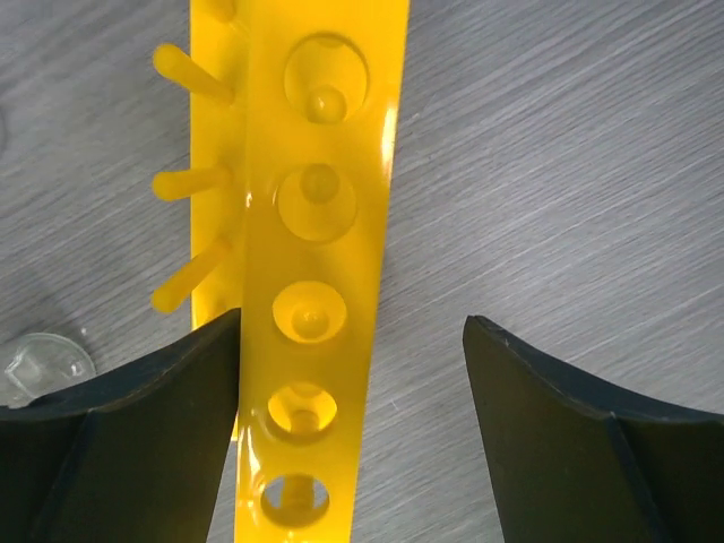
The camera is separated from the point at (x=568, y=187) by 215 mm.
The point at (x=390, y=93) sits 107 mm from the camera.
The camera is separated from the point at (x=470, y=43) by 195 mm.
Relative to the camera, the point at (x=127, y=338) sits at a depth of 218 mm.
The point at (x=396, y=272) appears at a camera distance of 220 mm.
The camera is separated from the point at (x=582, y=72) by 202 mm.
As the crow flies, the point at (x=76, y=122) to the point at (x=390, y=93) is 158 mm.
